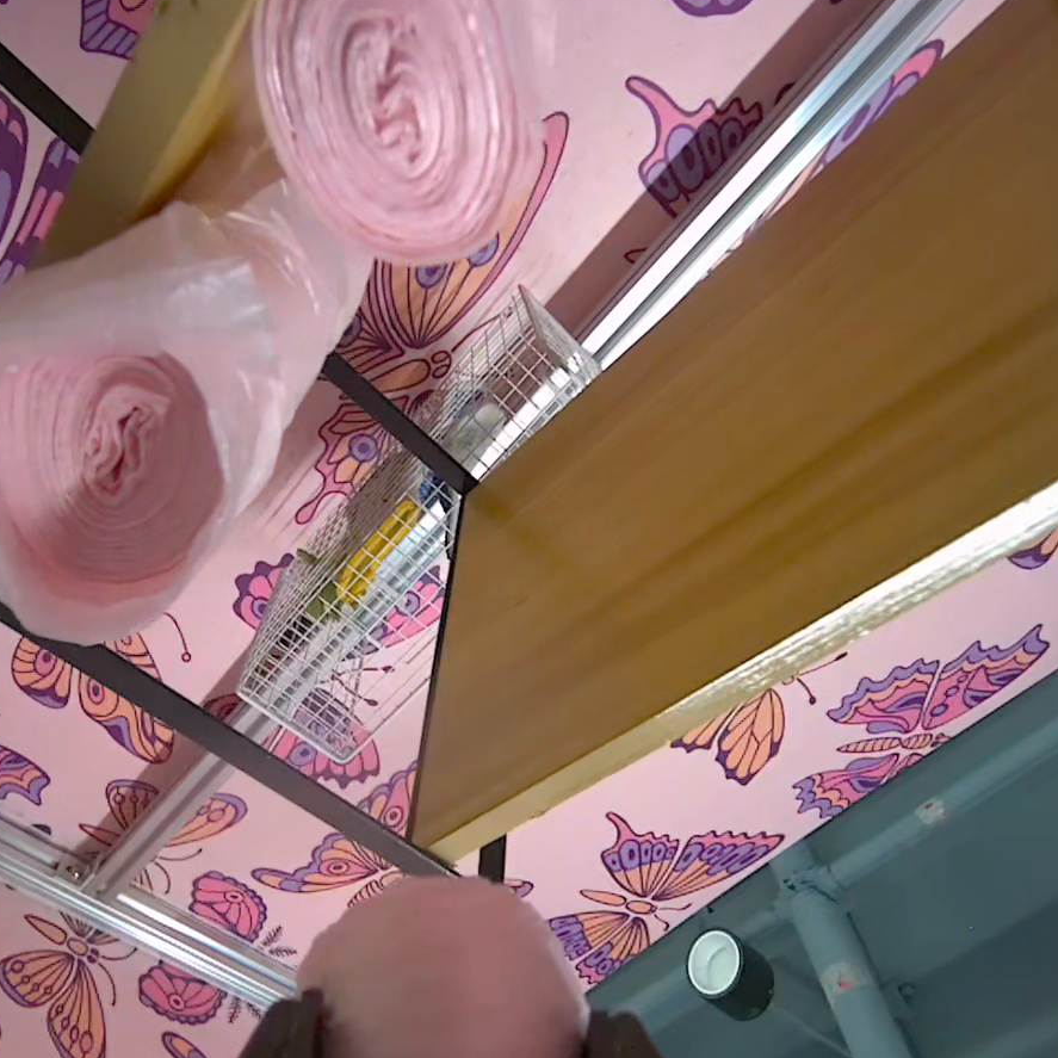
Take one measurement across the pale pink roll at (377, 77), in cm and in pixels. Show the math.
Real size ≈ 4.3 cm
Edge pixels: (254, 71), (520, 86)
Size in pixels = √((520 − 254)² + (86 − 71)²) = 266 px
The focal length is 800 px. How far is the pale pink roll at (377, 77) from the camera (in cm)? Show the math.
Depth = focal length × real size / size in pixels = 800 × 4.3 / 266 = 12.9 cm
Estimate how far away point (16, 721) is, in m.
0.74
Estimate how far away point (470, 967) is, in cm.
8.5
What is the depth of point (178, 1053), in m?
0.78
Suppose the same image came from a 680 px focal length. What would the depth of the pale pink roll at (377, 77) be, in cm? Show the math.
Depth = focal length × real size / size in pixels = 680 × 4.3 / 266 = 11.0 cm
